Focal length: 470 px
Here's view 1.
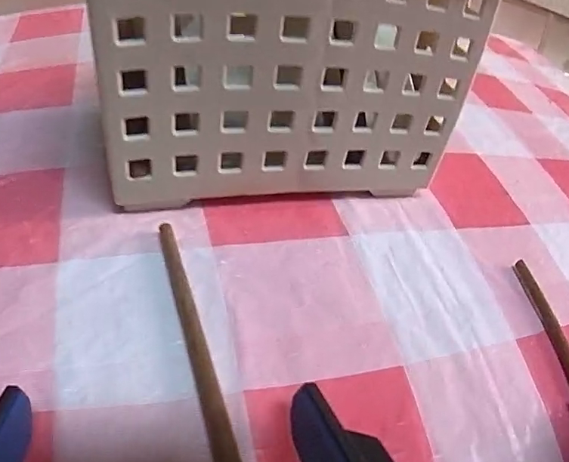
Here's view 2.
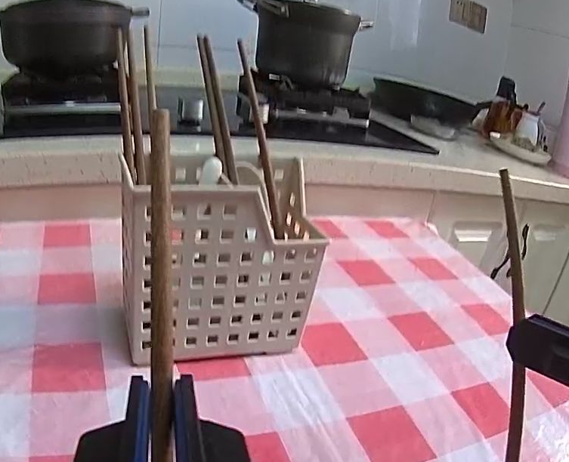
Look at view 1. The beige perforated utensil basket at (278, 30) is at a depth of 0.137 metres.
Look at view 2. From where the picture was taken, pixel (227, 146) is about 0.361 metres away.
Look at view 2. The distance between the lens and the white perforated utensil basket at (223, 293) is 0.330 metres.
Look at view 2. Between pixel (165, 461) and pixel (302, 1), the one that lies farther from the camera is pixel (302, 1).
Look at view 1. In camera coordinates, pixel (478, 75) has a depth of 0.360 metres.
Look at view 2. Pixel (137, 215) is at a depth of 0.278 metres.
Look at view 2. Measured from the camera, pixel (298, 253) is 0.339 metres away.
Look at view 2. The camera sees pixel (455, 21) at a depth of 1.343 metres.
